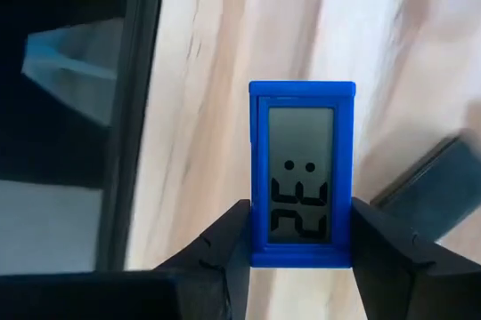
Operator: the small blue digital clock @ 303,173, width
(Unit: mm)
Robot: 32 mm
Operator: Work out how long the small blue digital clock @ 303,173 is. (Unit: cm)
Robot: 5.9 cm
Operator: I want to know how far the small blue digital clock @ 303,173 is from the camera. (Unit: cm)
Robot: 9.2 cm
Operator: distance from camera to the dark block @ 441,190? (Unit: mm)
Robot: 144 mm
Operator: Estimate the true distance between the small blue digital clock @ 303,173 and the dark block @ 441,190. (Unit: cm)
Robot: 9.1 cm
